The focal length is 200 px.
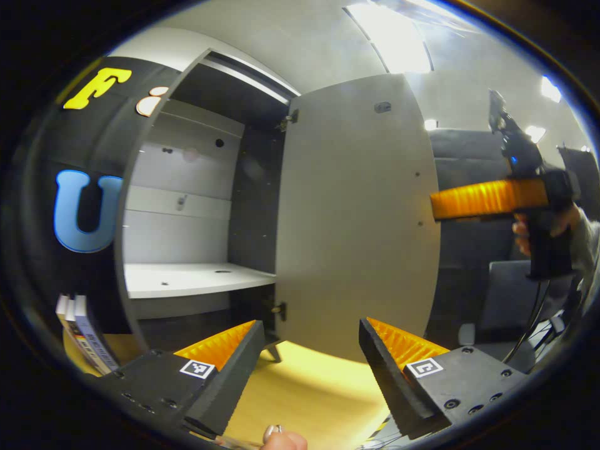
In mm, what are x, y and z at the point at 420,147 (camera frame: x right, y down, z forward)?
(215, -160, 289)

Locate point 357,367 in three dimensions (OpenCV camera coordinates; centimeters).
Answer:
(16.8, 49.2, 44.4)

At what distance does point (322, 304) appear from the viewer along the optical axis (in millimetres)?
391

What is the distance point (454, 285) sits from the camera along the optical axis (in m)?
0.959

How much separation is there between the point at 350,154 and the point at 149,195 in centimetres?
54.8

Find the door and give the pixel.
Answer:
[357, 217]

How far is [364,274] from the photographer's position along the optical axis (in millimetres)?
343

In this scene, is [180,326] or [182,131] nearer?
[180,326]

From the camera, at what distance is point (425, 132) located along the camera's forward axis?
28.0 centimetres

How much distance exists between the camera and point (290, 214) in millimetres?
469

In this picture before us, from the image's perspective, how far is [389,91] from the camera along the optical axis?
12.71 inches

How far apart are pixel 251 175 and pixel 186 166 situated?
0.224 metres

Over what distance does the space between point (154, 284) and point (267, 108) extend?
648 mm

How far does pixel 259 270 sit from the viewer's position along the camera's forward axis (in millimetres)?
538

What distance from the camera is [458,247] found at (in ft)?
3.277

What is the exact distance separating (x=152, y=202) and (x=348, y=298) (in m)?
0.579

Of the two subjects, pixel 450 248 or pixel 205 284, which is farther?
pixel 450 248

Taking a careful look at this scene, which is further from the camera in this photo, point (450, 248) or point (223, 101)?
point (450, 248)
